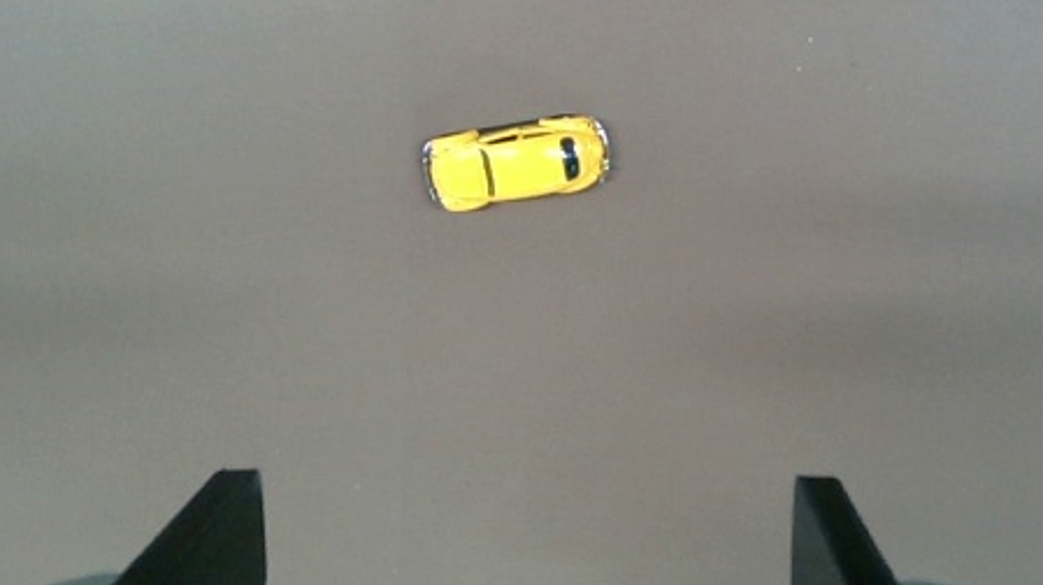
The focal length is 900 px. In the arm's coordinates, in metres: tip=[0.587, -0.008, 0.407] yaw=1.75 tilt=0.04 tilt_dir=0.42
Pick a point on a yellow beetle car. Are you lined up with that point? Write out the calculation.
Yellow beetle car: pixel (556, 154)
Going straight down, the gripper lands at: (564, 170)
Gap right in the picture ≈ -0.004 m
Gap up in the picture ≈ 0.010 m
Picture right, in the arm's axes = (cos(yaw), sin(yaw)) = (cos(1.75), sin(1.75)) = (-0.178, 0.984)
Picture up, in the arm's axes = (-sin(yaw), cos(yaw)) = (-0.984, -0.178)
Move = gap right × picture right + gap up × picture up = -0.004 × (-0.178, 0.984) + 0.010 × (-0.984, -0.178) = (-0.009, -0.006) m
Target = tip + move = (0.587, -0.008) + (-0.009, -0.006) = (0.578, -0.014) m
Distance to move = √((-0.009)² + (-0.006)²) = 0.011 m
Lined up (within 0.02 m)? 0.011 < 0.02, so yes
